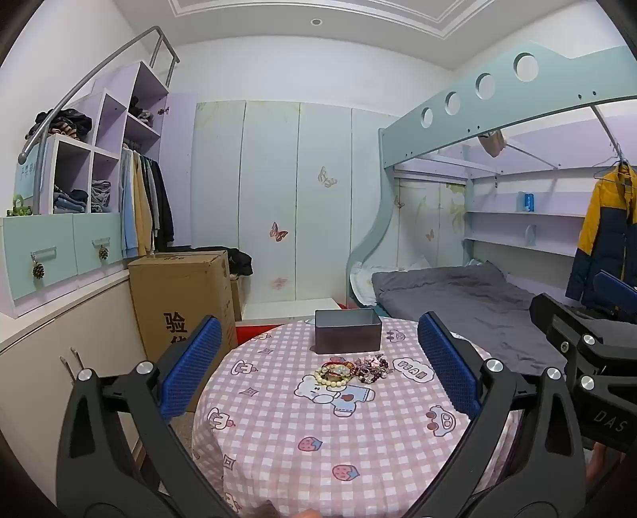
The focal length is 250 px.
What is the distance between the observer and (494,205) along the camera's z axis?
162.5cm

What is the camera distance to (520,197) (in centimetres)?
128.3

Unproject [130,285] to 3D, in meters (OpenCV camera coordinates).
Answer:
(-0.847, 0.178, 0.852)

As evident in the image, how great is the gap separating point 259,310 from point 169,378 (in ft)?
5.103

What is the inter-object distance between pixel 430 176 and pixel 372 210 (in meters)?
0.605

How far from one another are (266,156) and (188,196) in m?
0.601

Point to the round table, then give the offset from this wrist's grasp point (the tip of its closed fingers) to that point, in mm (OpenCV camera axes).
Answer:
(278, 446), offset (-54, 225, 106)

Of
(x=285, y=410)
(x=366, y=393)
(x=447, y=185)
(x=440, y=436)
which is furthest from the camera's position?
(x=447, y=185)

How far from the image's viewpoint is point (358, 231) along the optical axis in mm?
1770

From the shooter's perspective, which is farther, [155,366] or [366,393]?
[366,393]

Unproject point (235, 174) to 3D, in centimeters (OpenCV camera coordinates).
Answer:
(-57.9, -48.1, 155.9)

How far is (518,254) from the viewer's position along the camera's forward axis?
1.410 m

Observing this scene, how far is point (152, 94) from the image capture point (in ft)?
3.932

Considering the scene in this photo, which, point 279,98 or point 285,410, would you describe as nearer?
point 285,410

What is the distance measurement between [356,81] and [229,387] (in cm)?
210.3

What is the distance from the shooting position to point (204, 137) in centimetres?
148.0

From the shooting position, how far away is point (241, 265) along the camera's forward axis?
139.2 cm

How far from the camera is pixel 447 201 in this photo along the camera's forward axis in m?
1.888
